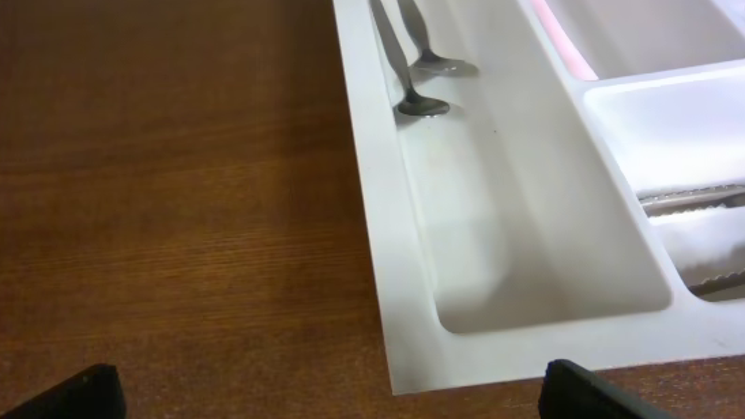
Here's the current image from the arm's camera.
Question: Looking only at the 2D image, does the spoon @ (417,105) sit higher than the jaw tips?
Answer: Yes.

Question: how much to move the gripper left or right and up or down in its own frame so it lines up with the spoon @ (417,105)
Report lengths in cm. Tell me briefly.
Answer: Move 4.6 centimetres right and 2.5 centimetres up.

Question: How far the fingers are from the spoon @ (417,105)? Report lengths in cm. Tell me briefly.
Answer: The spoon @ (417,105) lies roughly 19.2 centimetres from the fingertips.

